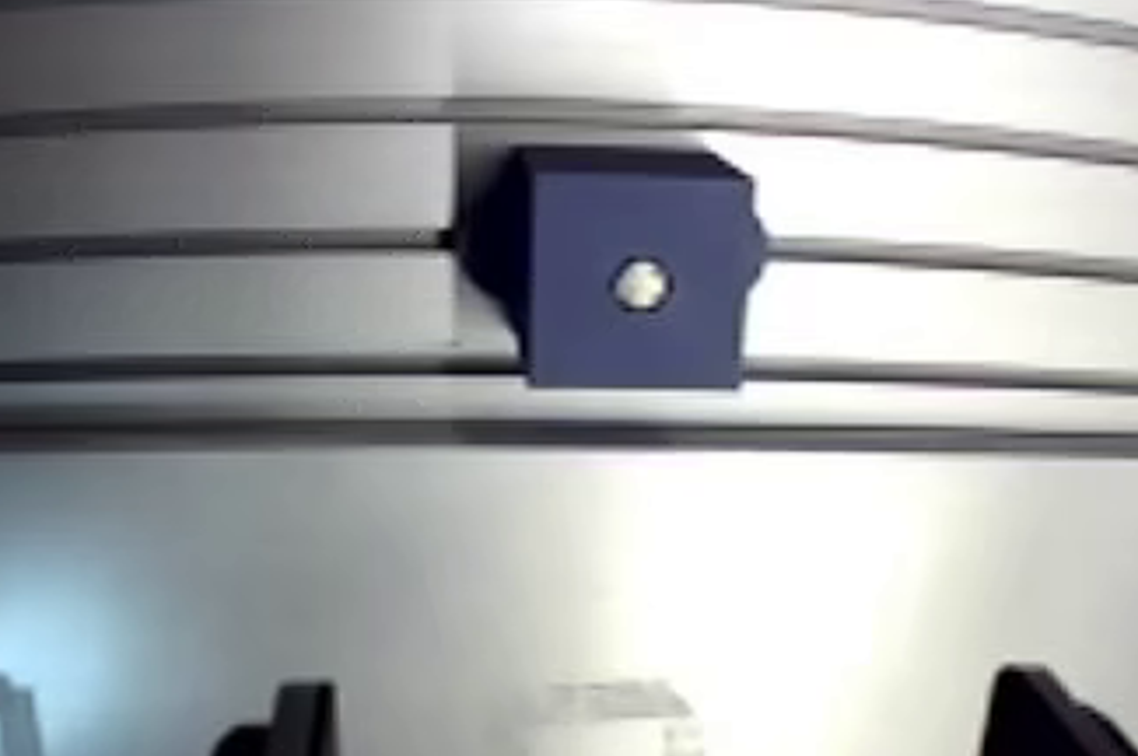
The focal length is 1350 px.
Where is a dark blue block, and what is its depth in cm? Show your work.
Position in the image: (590, 211)
Edge pixels: (616, 152), (616, 386)
Size in pixels = 386 − 152 = 234 px
Physical size ≈ 8.0 cm
Depth = focal length × physical size ÷ size in pixels = 1350 × 8.0 ÷ 234 = 46.2 cm
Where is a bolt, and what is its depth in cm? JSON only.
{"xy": [639, 288], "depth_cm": 44.1}
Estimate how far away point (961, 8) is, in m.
0.466
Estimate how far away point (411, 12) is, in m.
0.465
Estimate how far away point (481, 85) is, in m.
0.477
